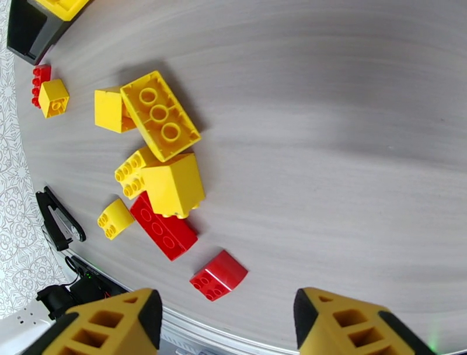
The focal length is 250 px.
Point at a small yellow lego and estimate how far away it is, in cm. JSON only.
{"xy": [115, 217], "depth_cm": 25.1}
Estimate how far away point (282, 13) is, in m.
0.121
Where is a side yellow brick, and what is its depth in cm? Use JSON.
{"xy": [174, 185], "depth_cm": 16.8}
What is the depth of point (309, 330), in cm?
7.1
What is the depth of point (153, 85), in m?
0.165
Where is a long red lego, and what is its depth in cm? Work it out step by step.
Pixel: (171, 233)
Endpoints: (139, 196), (186, 250)
Span in the image = √((186 − 139)² + (250 − 196)²) = 72 px
Physical span ≈ 6.3 cm
Depth = focal length × physical span / span in the image = 250 × 6.3 / 72 = 21.9 cm
